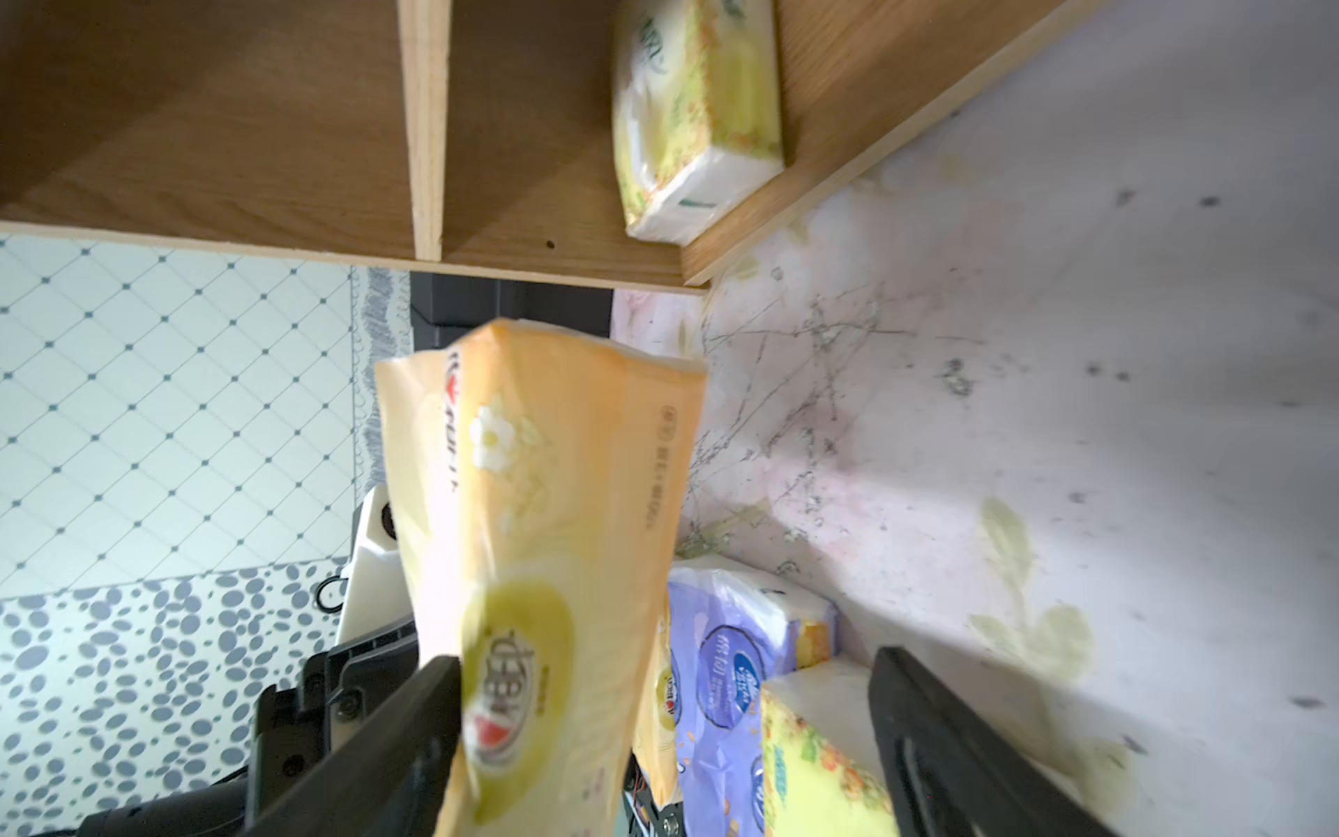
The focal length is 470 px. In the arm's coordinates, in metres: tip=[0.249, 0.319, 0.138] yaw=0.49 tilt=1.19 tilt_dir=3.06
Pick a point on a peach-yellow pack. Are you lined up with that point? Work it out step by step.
Peach-yellow pack: at (537, 425)
Where the gripper would land, going straight down: (1022, 592)
Error right in the picture ≈ 0.000 m
Error up in the picture ≈ 0.047 m
Picture right, in the arm's axes = (cos(yaw), sin(yaw)) = (cos(0.49), sin(0.49)) = (0.882, 0.471)
Picture up, in the arm's axes = (-sin(yaw), cos(yaw)) = (-0.471, 0.882)
Move = error right × picture right + error up × picture up = 0.000 × (0.882, 0.471) + 0.047 × (-0.471, 0.882) = (-0.022, 0.041) m
New position = tip + move = (0.249, 0.319) + (-0.022, 0.041) = (0.227, 0.360) m
Length of the move = √((-0.022)² + 0.041²) = 0.047 m
Lined up (within 0.02 m)? 0.047 ≥ 0.02, so no
